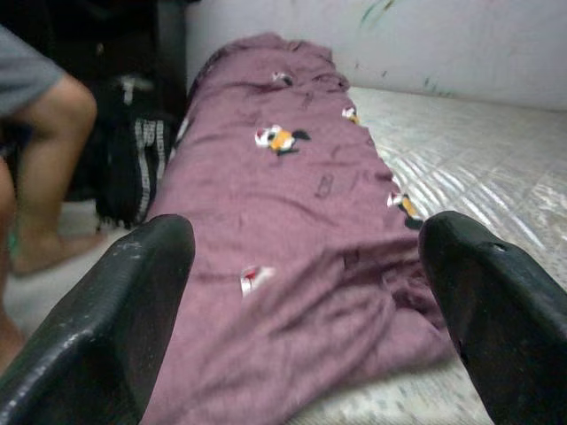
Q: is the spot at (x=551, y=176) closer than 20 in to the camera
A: no
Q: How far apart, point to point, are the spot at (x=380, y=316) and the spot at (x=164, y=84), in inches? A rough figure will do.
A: 39 in
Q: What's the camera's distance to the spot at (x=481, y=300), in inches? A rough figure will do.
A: 3 in
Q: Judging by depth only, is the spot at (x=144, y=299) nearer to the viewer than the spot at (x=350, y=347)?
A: yes
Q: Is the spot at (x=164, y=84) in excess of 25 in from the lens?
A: yes
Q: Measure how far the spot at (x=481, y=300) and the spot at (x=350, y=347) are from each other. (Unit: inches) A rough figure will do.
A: 11 in
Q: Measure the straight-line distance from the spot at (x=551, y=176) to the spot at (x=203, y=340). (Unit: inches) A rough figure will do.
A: 37 in
